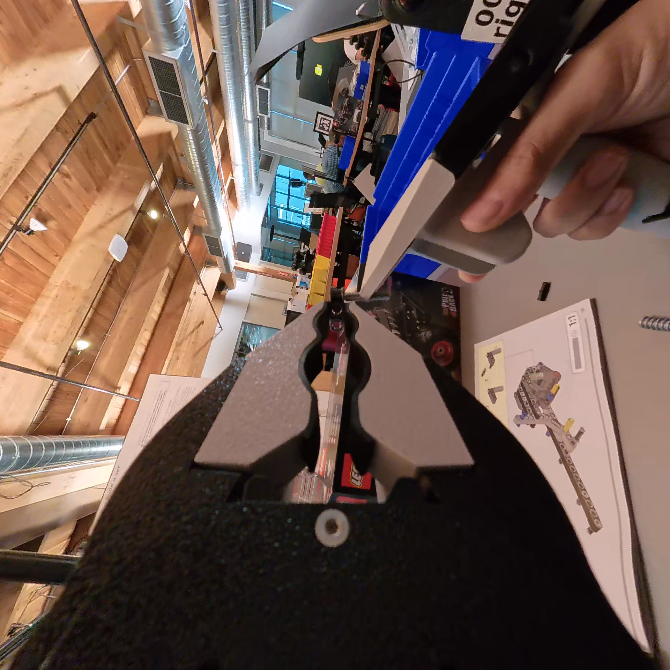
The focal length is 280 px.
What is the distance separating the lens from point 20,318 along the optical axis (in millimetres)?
2693

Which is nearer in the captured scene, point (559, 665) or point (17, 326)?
point (559, 665)

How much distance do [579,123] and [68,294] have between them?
3.998 m

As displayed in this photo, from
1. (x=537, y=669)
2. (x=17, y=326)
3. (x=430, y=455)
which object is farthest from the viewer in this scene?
(x=17, y=326)

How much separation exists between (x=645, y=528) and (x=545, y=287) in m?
0.171

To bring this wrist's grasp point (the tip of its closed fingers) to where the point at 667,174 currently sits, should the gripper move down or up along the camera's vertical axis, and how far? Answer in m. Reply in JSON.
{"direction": "up", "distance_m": 0.054}

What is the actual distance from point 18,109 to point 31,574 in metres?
3.133

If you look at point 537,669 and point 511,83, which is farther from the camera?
point 511,83

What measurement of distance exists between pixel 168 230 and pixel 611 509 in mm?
5693

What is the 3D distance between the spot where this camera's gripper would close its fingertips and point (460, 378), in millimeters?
245

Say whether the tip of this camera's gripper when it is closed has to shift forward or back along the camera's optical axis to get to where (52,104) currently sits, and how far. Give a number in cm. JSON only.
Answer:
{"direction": "forward", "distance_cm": 204.0}

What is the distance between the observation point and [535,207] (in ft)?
0.904

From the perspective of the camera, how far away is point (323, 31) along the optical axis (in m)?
0.788

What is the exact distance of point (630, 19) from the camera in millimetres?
94

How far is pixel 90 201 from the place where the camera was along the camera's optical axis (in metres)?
3.218

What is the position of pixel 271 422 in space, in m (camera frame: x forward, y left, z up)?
(0.074, 0.017, -0.023)

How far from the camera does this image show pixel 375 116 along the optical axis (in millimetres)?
2823

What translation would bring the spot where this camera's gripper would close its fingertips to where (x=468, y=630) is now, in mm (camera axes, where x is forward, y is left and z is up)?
(-113, -19, -56)

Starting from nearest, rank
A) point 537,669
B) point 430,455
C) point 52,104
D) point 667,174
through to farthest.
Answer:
1. point 537,669
2. point 430,455
3. point 667,174
4. point 52,104

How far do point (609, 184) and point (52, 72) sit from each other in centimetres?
378.3

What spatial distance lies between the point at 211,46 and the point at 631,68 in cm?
629.8

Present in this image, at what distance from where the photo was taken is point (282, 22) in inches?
36.76

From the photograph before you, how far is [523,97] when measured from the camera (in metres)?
0.103

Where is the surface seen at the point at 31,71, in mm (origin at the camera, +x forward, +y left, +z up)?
(2204, 2376, 2069)

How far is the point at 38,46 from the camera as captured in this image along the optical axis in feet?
7.523

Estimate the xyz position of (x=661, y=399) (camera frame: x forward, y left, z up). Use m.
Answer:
(0.156, -0.181, -0.035)

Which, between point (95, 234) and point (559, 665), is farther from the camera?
point (95, 234)
